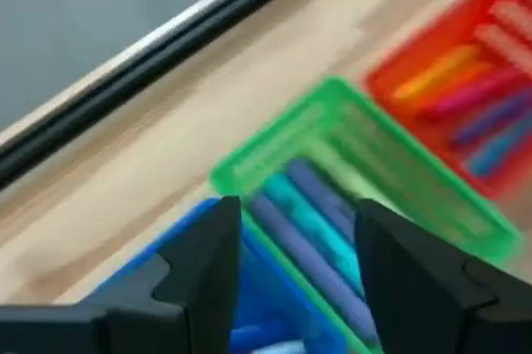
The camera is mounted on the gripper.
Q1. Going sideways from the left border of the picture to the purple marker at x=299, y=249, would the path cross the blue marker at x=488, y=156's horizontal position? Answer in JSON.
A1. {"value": "no"}

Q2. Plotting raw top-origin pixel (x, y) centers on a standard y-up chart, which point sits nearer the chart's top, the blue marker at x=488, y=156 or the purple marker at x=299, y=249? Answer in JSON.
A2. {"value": "the purple marker"}

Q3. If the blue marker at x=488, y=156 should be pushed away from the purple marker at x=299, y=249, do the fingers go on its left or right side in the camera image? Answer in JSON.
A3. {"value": "left"}

